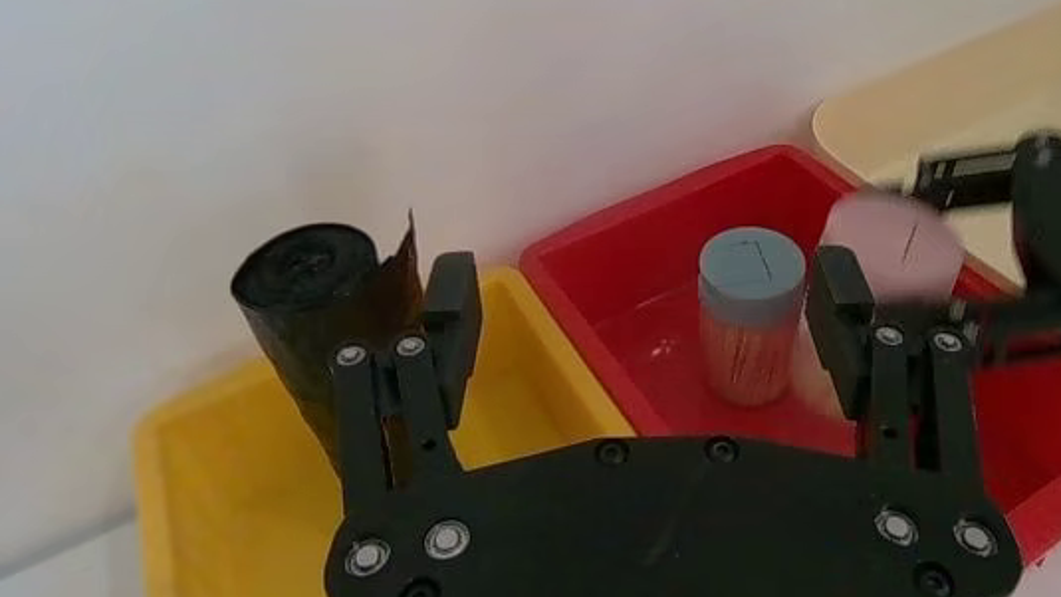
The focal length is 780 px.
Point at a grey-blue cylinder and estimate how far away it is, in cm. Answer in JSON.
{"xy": [750, 310], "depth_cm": 35.6}
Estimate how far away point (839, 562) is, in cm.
9.8
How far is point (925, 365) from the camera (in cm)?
14.2
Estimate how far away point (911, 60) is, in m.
0.525
